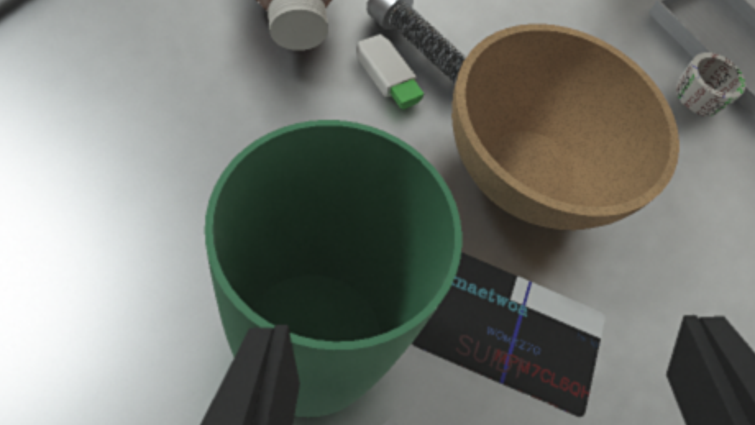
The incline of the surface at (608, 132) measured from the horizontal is 55 deg.
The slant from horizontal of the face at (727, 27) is 0 deg.
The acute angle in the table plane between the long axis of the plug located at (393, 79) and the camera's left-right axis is 58 deg.
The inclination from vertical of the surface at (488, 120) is 44 deg.
